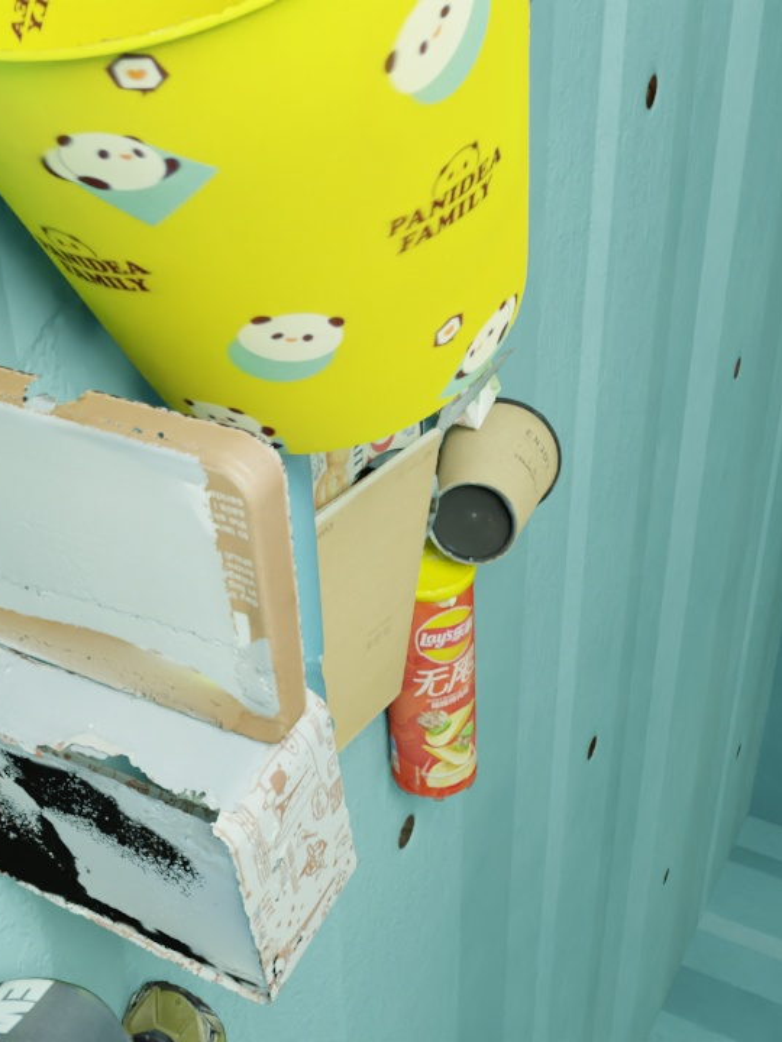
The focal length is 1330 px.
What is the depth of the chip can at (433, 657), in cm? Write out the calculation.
Opposite edges: (430, 546), (433, 799)
True span parallel to the image plane ≈ 18.9 cm
Span in the image = √((433 - 430)² + (799 - 546)²) = 253 px
Depth = focal length · true span / span in the image = 1330 · 18.9 / 253 = 99.4 cm
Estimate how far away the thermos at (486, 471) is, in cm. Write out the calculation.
Opposite edges: (497, 400), (496, 558)
True span parallel to the image plane ≈ 11.1 cm
Span in the image = √((497 - 496)² + (558 - 400)²) = 158 px
Depth = focal length · true span / span in the image = 1330 · 11.1 / 158 = 93.4 cm
